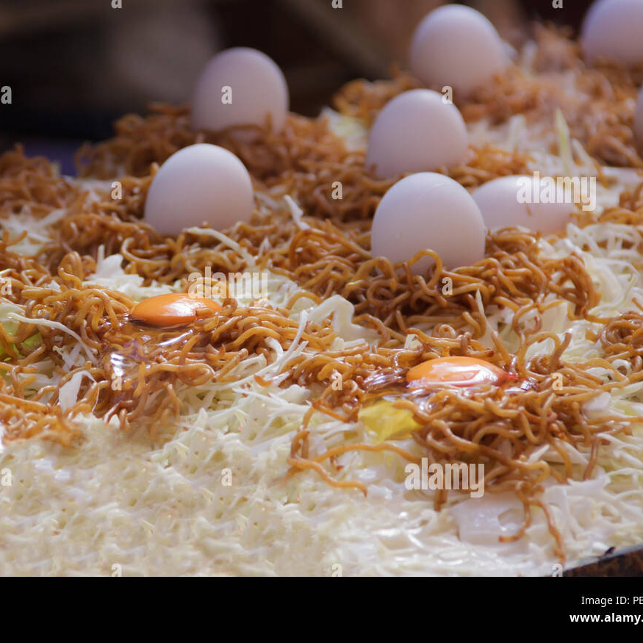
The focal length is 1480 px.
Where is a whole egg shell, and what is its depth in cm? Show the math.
Position in the image: (199, 190)
Edge pixels: (145, 204), (250, 178)
Size in the image = sqrt((250 - 145)^2 + (204 - 178)^2) = 108 px
Real size: about 4.9 cm
Depth = focal length * real size / size in the image = 1480 * 4.9 / 108 = 67.1 cm
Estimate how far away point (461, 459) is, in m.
0.51
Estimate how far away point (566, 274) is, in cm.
62.4
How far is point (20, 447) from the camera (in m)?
0.52
